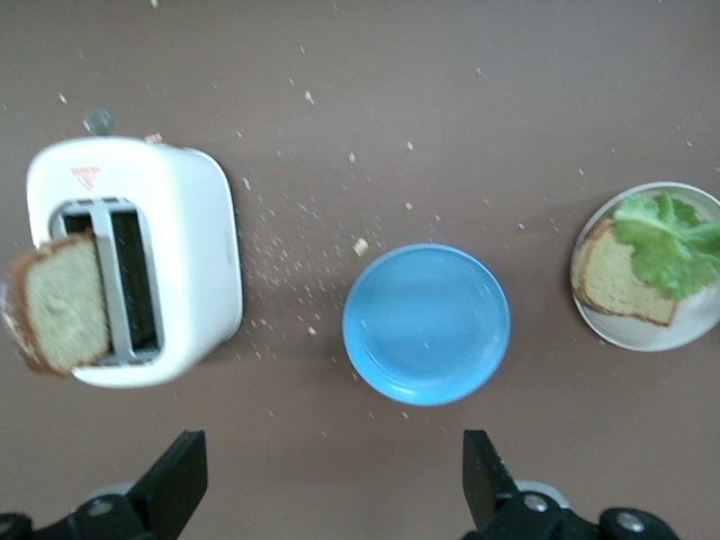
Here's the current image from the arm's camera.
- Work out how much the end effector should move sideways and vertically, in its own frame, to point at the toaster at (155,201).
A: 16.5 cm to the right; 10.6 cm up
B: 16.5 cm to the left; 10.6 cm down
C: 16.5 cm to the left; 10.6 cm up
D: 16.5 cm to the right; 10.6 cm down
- C: 16.5 cm to the left; 10.6 cm up
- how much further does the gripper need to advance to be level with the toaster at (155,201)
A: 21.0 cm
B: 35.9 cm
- A: 21.0 cm
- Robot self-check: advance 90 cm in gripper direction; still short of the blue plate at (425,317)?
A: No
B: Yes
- A: No
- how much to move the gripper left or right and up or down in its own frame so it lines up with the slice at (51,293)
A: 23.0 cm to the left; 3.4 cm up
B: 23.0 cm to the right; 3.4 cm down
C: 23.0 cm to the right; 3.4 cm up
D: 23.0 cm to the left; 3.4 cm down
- A: 23.0 cm to the left; 3.4 cm up
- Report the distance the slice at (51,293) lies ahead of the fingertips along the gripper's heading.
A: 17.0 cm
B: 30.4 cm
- A: 17.0 cm
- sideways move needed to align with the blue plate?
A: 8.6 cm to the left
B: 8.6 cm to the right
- B: 8.6 cm to the right
